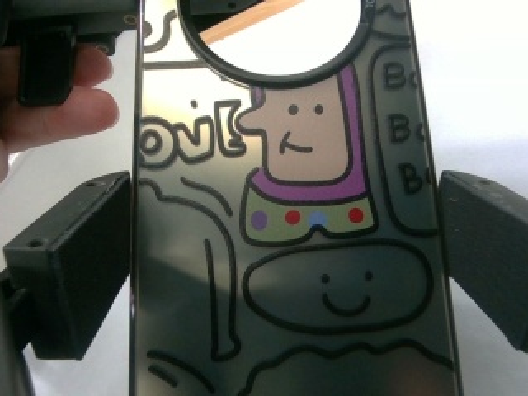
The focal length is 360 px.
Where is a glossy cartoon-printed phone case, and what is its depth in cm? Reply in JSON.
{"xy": [291, 279], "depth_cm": 9.4}
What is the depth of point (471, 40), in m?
0.196
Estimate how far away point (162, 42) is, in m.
0.099
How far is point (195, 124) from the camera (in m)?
0.098
